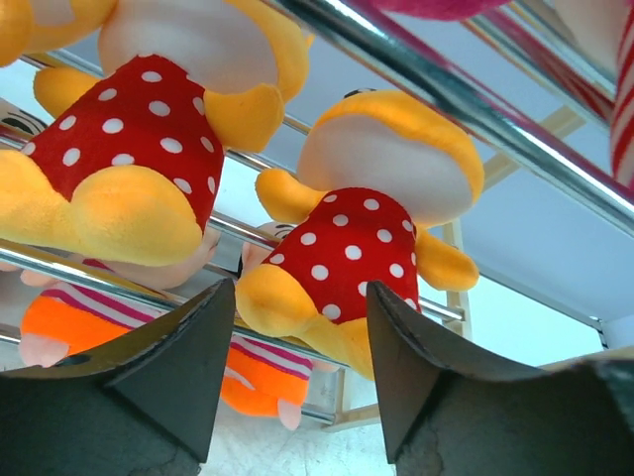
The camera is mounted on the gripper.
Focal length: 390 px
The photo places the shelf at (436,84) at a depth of 7.8 cm.
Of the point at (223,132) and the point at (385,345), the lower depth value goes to the point at (385,345).
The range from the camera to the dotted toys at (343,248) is 19.6 cm.
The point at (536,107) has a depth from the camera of 43.6 cm.
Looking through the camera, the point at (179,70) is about 17.9 cm away.
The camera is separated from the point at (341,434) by 40.7 cm.
